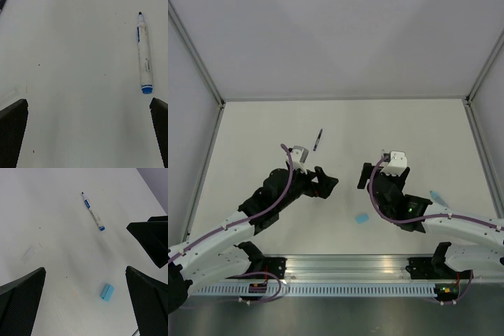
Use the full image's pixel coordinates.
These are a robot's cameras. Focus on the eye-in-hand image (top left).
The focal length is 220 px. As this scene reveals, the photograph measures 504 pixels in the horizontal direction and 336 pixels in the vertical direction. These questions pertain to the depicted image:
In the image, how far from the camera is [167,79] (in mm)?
302

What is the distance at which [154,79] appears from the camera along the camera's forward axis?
1.008 feet

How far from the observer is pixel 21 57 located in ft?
1.226

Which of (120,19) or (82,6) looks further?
(82,6)

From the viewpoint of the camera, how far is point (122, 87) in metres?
0.314

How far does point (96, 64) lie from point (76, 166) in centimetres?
15.1

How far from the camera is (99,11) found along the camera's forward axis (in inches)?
14.61

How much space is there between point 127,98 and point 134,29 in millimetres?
116

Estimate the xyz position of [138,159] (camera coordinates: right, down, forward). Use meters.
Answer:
(0.070, 0.097, 0.276)

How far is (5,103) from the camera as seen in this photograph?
0.349m

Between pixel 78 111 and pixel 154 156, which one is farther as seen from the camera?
pixel 78 111

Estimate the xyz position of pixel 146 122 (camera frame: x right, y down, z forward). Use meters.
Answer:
(0.085, 0.052, 0.289)

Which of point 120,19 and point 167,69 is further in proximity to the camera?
point 120,19

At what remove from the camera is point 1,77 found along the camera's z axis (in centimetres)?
36.8

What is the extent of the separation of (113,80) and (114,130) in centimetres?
7.4

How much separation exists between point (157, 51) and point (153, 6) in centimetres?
8.5

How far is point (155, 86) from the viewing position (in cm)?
30.3

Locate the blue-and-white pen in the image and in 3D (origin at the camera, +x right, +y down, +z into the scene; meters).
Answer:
(144,53), at (0.092, -0.046, 0.322)
